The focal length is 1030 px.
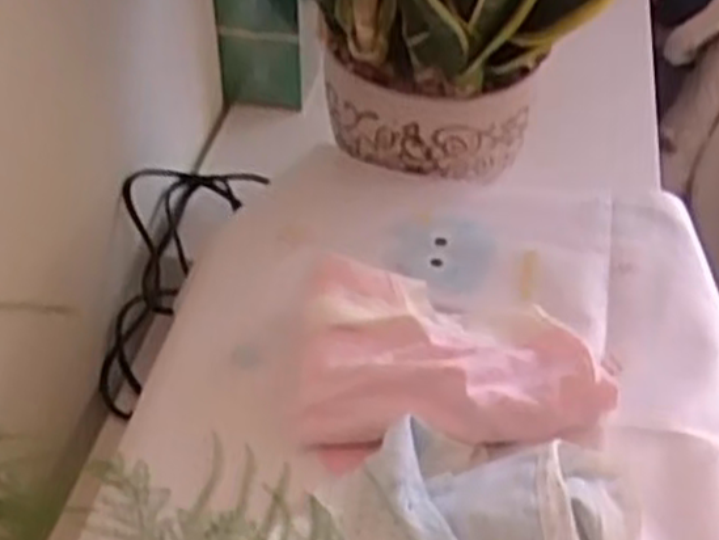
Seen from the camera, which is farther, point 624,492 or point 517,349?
point 517,349

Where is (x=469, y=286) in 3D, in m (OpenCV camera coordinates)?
(0.066, 0.010, 0.611)

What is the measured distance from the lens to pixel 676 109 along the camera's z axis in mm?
1412

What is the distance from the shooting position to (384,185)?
69.5 cm

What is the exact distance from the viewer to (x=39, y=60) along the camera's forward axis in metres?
0.708

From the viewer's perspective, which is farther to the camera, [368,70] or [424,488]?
[368,70]

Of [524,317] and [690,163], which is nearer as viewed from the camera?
[524,317]

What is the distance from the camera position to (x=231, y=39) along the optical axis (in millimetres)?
908

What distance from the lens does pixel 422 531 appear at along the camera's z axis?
0.432 meters

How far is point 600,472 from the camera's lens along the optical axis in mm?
463

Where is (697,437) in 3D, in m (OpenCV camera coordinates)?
(0.170, 0.084, 0.503)

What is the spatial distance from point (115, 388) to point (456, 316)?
0.935ft

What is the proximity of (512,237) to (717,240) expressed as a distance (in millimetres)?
1006

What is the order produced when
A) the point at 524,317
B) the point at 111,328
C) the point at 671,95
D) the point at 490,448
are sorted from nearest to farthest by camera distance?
the point at 490,448, the point at 524,317, the point at 111,328, the point at 671,95

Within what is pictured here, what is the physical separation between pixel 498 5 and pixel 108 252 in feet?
1.050

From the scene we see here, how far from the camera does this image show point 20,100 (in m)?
0.713

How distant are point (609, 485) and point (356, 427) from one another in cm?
12.9

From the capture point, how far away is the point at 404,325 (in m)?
0.545

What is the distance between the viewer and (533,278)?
61.7 centimetres

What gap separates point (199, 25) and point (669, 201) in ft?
1.347

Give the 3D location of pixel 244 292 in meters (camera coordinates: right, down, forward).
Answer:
(-0.068, 0.014, 0.617)

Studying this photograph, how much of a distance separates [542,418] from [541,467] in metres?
0.051

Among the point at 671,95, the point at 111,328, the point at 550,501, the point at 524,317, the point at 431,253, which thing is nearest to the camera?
the point at 550,501
